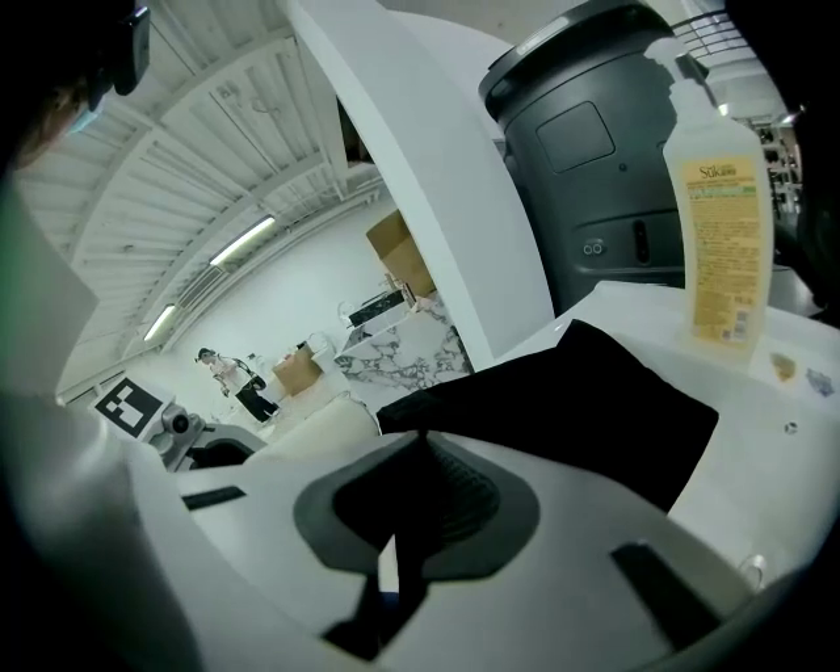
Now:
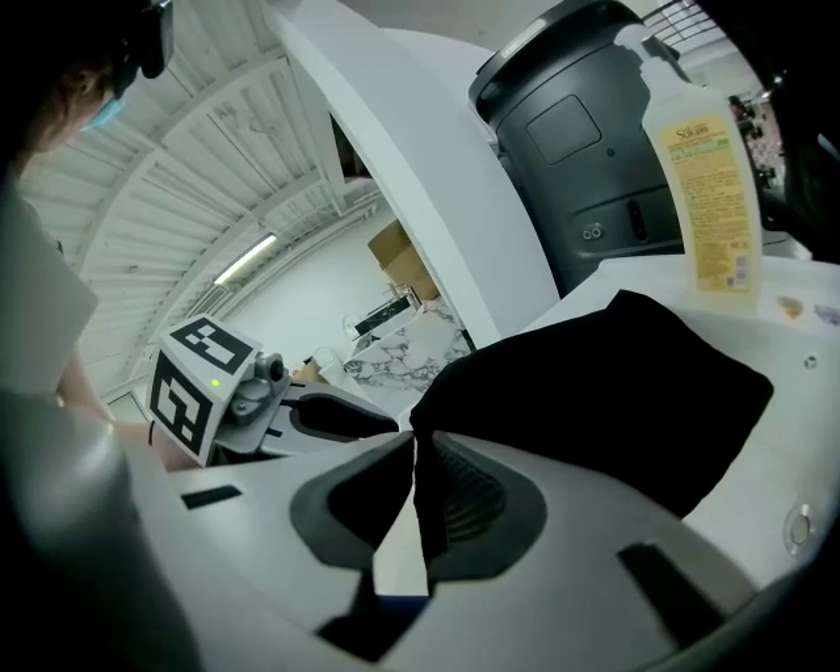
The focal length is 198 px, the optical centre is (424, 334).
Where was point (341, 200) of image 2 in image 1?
[344, 184]
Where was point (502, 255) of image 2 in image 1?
[497, 264]
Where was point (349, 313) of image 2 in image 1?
[345, 299]
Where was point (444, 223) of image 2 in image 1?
[440, 228]
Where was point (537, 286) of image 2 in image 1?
[532, 297]
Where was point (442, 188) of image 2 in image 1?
[441, 190]
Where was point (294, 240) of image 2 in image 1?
[293, 223]
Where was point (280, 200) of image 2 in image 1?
[280, 181]
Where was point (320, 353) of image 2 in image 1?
[314, 339]
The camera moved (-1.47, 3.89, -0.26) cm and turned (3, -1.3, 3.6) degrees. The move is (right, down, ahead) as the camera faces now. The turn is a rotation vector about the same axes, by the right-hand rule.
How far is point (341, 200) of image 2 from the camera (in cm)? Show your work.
Same point in image 1: (344, 184)
Lens distortion: too large to triangulate
Estimated depth ≈ 276.9 cm
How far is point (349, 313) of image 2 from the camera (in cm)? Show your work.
Same point in image 1: (345, 299)
Lens distortion: small
Without the rotation = (345, 299) rotated by (-3, 1.3, -3.6) degrees = (349, 315)
Shift in y = 315 - 313 = 2 px, too small to triangulate
Estimated depth ≈ 374.5 cm
